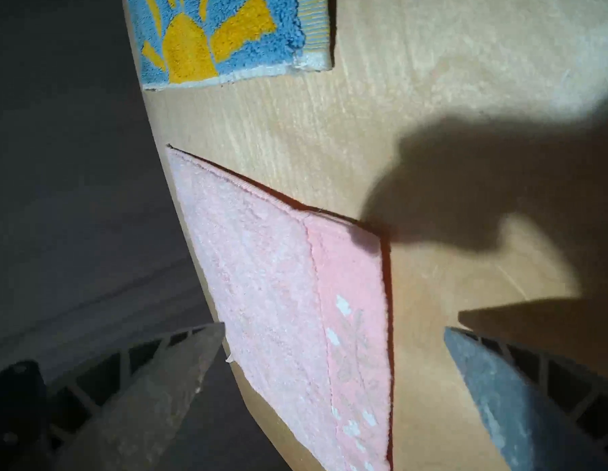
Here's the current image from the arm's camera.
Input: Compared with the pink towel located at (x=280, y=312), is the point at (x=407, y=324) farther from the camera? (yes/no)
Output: no
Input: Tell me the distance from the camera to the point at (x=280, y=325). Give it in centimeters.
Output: 26.7
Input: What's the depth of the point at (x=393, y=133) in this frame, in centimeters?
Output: 11.3
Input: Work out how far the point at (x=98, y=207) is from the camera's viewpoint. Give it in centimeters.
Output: 91.3
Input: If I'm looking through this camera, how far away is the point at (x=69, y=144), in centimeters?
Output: 81.8
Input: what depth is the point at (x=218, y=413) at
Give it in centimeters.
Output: 138.4
